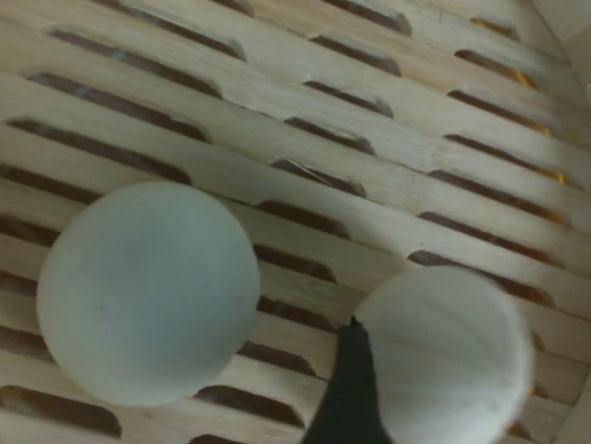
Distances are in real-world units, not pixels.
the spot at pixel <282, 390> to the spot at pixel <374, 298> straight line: 1.4 in
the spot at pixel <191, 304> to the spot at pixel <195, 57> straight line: 3.1 in
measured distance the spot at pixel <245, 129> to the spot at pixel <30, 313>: 3.0 in
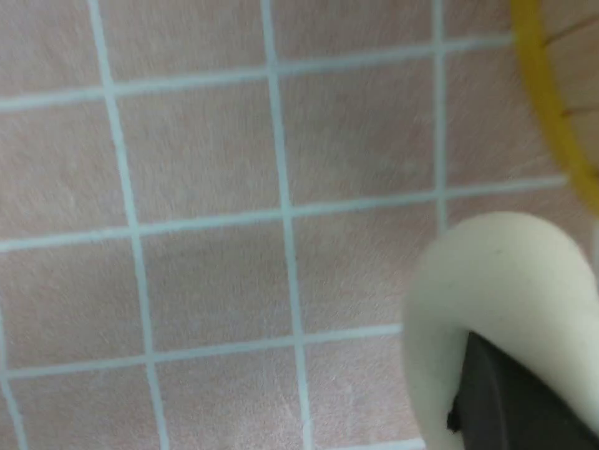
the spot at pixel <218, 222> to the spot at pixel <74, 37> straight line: 2.5 in
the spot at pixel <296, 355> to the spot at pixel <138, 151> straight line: 3.1 in
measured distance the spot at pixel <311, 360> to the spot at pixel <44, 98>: 4.3 in
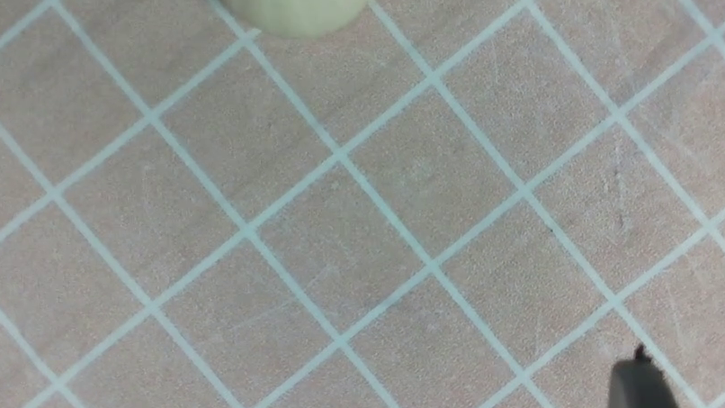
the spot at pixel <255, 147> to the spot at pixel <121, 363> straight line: 3.3 in
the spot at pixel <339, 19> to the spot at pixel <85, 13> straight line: 3.4 in
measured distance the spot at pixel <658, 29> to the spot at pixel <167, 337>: 7.6 in
